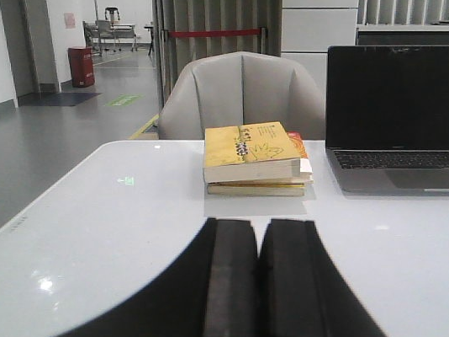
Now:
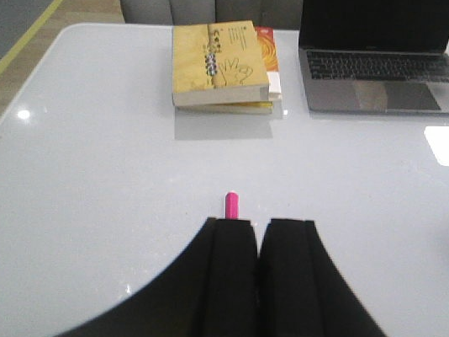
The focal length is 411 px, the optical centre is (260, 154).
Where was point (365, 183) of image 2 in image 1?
[416, 249]
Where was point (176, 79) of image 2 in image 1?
[207, 159]
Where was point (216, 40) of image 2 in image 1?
[246, 134]
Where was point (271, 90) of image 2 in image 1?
[302, 170]
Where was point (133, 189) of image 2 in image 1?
[157, 256]
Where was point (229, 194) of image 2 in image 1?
hidden
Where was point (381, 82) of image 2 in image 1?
[414, 169]
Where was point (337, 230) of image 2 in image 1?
[393, 291]
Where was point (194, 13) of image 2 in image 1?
hidden
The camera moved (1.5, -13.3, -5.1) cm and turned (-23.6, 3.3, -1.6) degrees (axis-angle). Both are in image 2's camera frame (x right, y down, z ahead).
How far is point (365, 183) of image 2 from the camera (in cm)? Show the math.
Same point in image 1: (416, 249)
Lens distortion: small
Without the rotation = (416, 249) rotated by (23.6, -3.3, 1.6) degrees = (387, 81)
Parallax in y = 81 − 183 = -102 px
Pixels from centre = 81 − 154 = -73 px
Depth = (focal length × move down − pixels from centre × move ahead) ÷ parallax = (411 × (-13.3) − (-73) × (-5.1)) ÷ (-102) = (-5466.3 − 372.3) ÷ (-102) = -5838.6 ÷ (-102) = 57.2 cm
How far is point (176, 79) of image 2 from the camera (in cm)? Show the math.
Same point in image 1: (207, 159)
Lens distortion: small
Without the rotation = (207, 159) rotated by (23.6, -3.3, 1.6) degrees = (179, -23)
Parallax in y = -23 − 79 = -102 px
Pixels from centre = -23 − 154 = -177 px
Depth = (focal length × move down − pixels from centre × move ahead) ÷ parallax = (411 × (-13.3) − (-177) × (-5.1)) ÷ (-102) = (-5466.3 − 902.7) ÷ (-102) = -6369 ÷ (-102) = 62.4 cm
